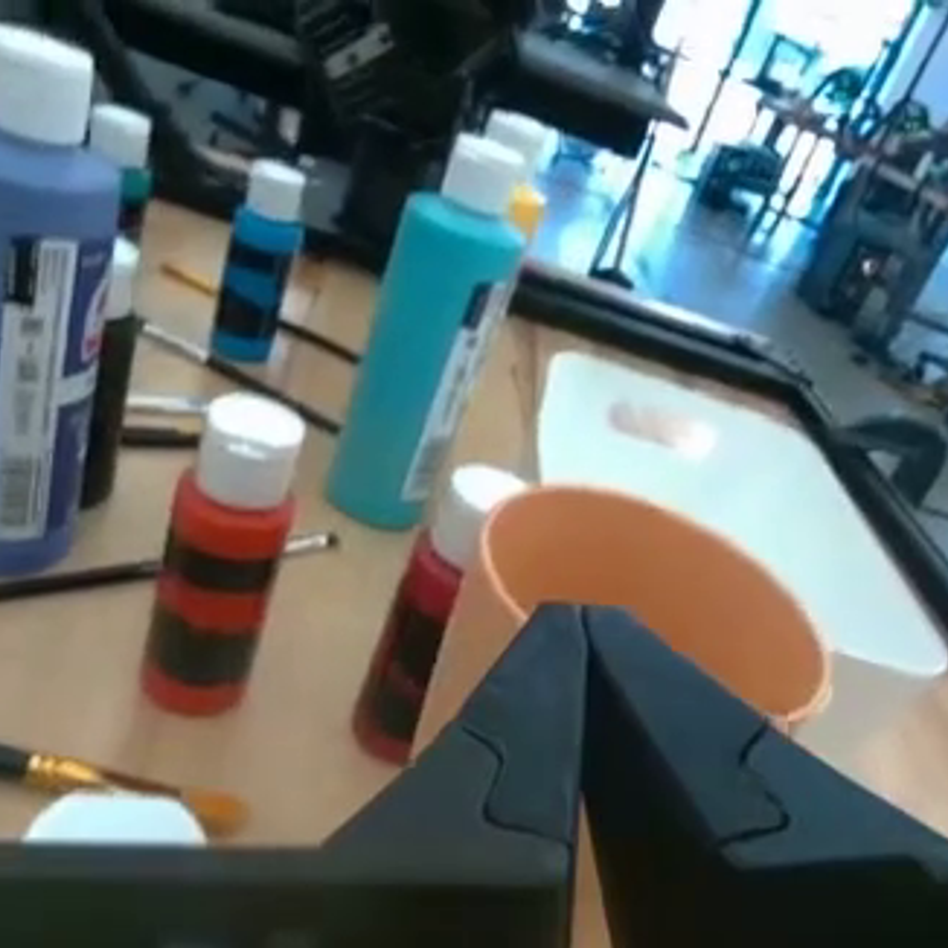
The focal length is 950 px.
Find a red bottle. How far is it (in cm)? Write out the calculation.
Location: (234, 504)
Edges: (168, 544), (276, 565)
Size in pixels = sqrt((276 - 168)**2 + (565 - 544)**2) = 110 px
Real size ~ 3.0 cm
Distance from the camera = focal length * real size / size in pixels = 950 * 3.0 / 110 = 25.9 cm
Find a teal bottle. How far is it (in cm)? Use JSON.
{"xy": [455, 263], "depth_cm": 35.7}
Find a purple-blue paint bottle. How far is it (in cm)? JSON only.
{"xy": [21, 190], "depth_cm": 24.9}
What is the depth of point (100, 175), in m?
0.266
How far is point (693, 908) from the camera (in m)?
0.064
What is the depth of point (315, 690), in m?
0.323
